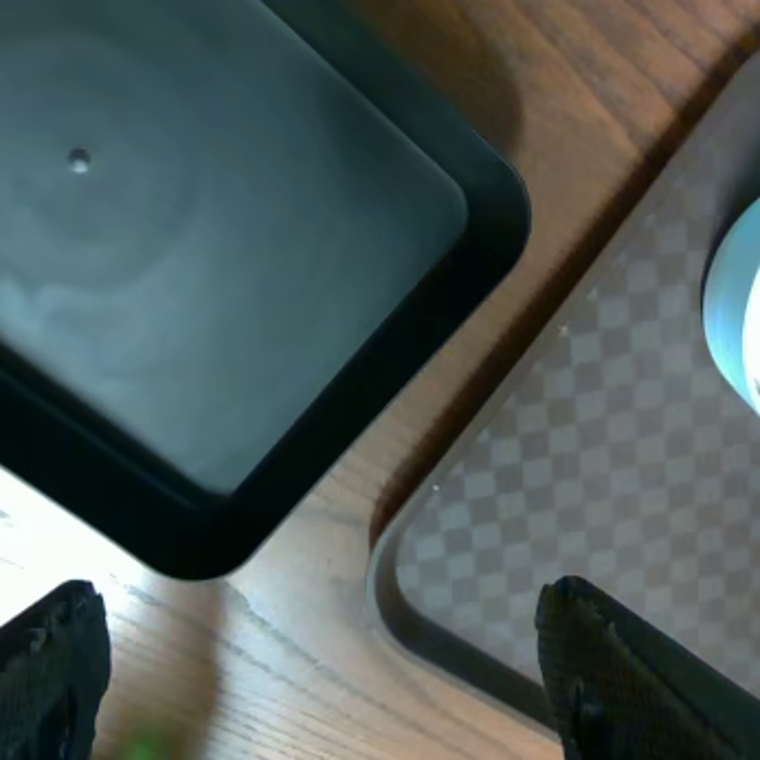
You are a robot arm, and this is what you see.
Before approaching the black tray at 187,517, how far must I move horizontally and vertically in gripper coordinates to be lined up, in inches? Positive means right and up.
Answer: (-2.1, -4.4)
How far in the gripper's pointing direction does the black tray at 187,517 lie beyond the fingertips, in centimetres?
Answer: 16.4
